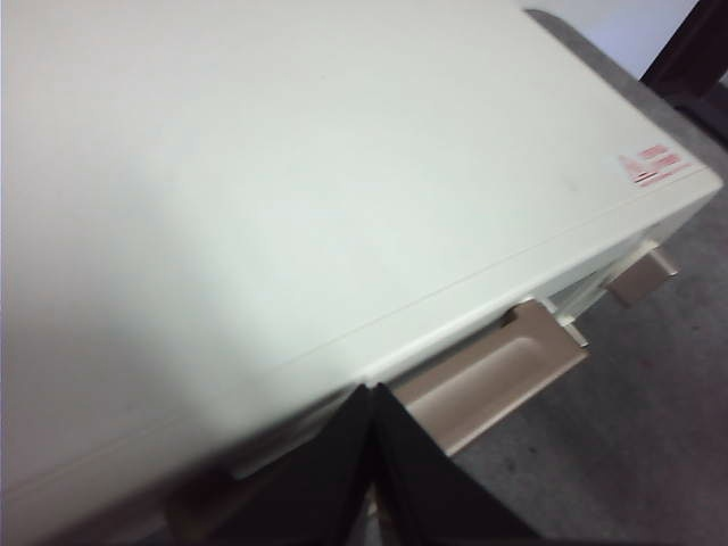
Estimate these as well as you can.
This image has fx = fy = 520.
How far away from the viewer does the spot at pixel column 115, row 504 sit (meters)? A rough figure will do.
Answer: Roughly 0.10 m.
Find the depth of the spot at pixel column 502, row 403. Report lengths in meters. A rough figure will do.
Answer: It's roughly 0.15 m from the lens.
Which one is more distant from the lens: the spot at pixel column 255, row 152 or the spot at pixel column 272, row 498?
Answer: I'd go with the spot at pixel column 255, row 152.
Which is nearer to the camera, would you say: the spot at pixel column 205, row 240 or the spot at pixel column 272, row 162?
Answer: The spot at pixel column 205, row 240.
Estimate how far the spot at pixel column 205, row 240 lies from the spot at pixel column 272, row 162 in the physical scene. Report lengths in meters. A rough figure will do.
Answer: I'd say 0.04 m.
